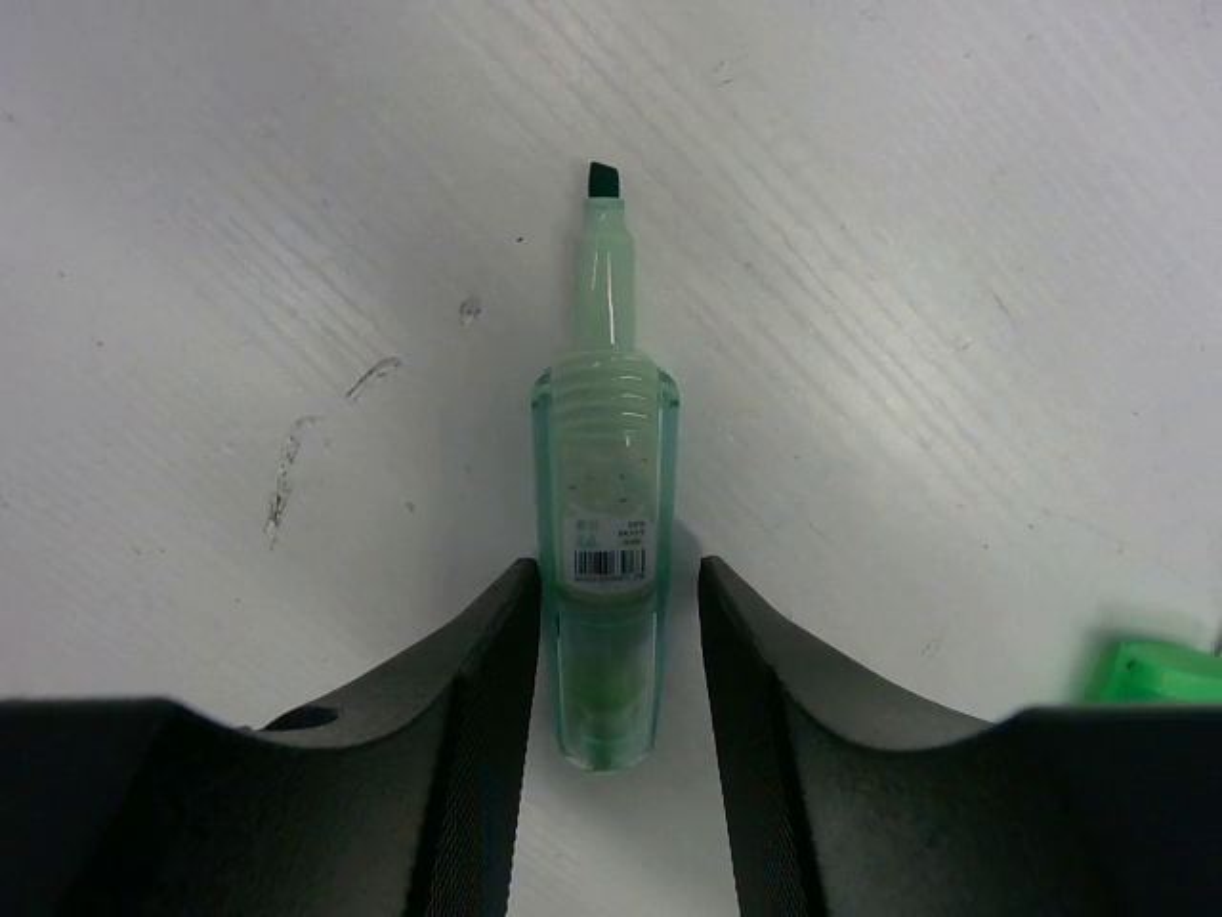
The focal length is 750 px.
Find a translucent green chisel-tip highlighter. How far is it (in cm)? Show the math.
Location: (604, 449)
Endpoints: (605, 165), (605, 770)
Size in the image = 770 - 165 = 605 px
Actual size ≈ 11.4 cm
Distance from the camera = focal length * actual size / size in the image = 750 * 11.4 / 605 = 14.1 cm
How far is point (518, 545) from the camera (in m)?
0.149
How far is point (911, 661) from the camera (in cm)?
16.0
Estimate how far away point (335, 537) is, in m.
0.146
